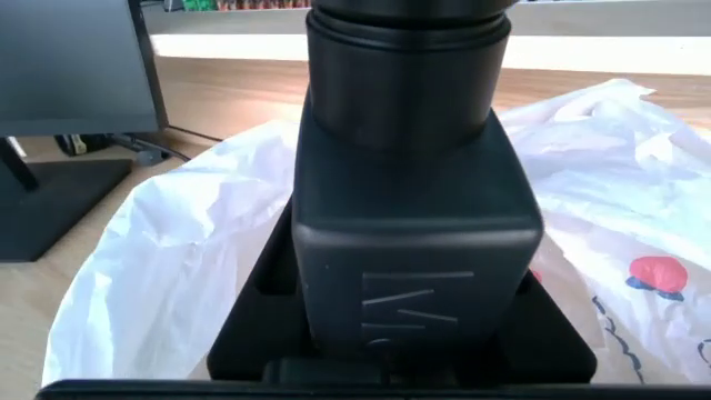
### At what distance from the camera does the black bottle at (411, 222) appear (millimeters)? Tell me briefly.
The black bottle at (411, 222) sits 52 millimeters from the camera.

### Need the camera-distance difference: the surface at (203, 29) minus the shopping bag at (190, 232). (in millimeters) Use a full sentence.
Subtracting the depth of the shopping bag at (190, 232) from that of the surface at (203, 29) gives 134 millimeters.

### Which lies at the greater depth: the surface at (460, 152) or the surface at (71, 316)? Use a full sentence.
Measured from the camera, the farther of the surface at (460, 152) and the surface at (71, 316) is the surface at (71, 316).

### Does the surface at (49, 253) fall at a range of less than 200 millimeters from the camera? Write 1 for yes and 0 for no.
0

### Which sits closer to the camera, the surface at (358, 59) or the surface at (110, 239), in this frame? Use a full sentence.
In the comparison between the surface at (358, 59) and the surface at (110, 239), the closer to the camera is the surface at (358, 59).

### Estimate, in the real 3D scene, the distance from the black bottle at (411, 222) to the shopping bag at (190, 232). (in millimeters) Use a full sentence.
Between the black bottle at (411, 222) and the shopping bag at (190, 232), the distance is 126 millimeters.

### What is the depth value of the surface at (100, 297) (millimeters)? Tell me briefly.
The surface at (100, 297) sits 125 millimeters from the camera.

